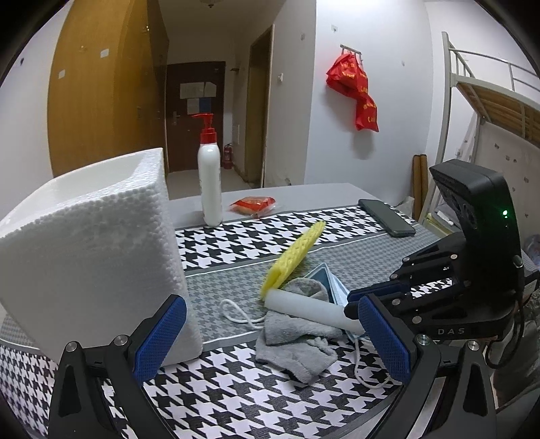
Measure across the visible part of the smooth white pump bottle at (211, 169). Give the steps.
Actual span ≈ 3.6 cm
Edges: (198, 171), (220, 168)
Apparent span = √((220 − 198)² + (171 − 168)²) = 22 px
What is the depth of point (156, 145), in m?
2.33
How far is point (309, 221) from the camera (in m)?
0.41
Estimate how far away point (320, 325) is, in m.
0.18
